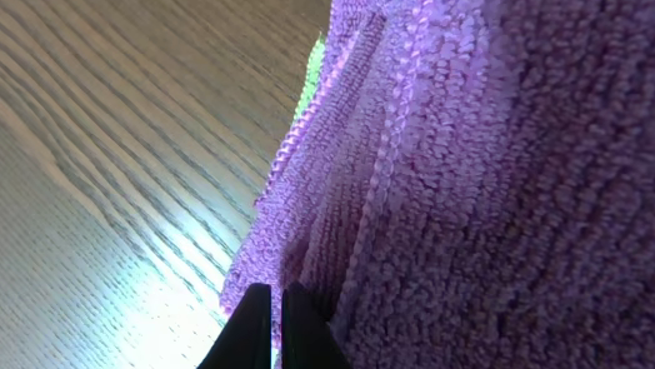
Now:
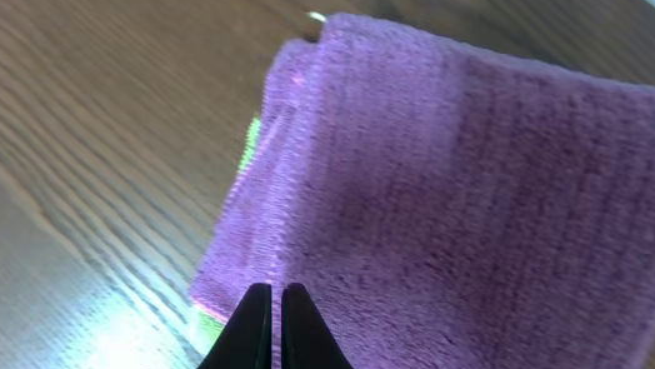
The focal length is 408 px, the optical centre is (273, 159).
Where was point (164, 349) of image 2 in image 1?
[201, 333]
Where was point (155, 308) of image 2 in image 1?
[189, 283]
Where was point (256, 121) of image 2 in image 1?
[321, 45]
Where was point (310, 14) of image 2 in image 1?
out of view
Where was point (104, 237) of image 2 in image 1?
[128, 195]
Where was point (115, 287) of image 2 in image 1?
[143, 256]
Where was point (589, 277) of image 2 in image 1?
out of view
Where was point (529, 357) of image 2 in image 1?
out of view
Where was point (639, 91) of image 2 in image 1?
out of view
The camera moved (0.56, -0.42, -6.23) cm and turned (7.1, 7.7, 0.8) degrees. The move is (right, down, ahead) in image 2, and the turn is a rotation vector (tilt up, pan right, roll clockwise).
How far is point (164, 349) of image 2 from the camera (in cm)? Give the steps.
Same point in image 1: (201, 333)
Lens distortion: small
Without the rotation = (201, 333) rotated by (-7.1, -7.7, -0.8) degrees = (139, 406)
Parallax in y = 406 − 349 = 57 px
Pixels from centre = 406 − 159 = 247 px
Depth = (focal length × move down − pixels from centre × move ahead) / parallax = (408 × (-0.42) − 247 × (-6.23)) / 57 = (-171.36 − (-1538.81)) / 57 = 1367.45 / 57 = 24.0 cm
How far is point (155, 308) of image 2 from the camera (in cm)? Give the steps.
Same point in image 1: (189, 283)
Lens distortion: small
Without the rotation = (189, 283) rotated by (-7.1, -7.7, -0.8) degrees = (126, 349)
Parallax in y = 349 − 308 = 41 px
Pixels from centre = 349 − 159 = 190 px
Depth = (focal length × move down − pixels from centre × move ahead) / parallax = (408 × (-0.42) − 190 × (-6.23)) / 41 = (-171.36 − (-1183.7)) / 41 = 1012.34 / 41 = 24.7 cm
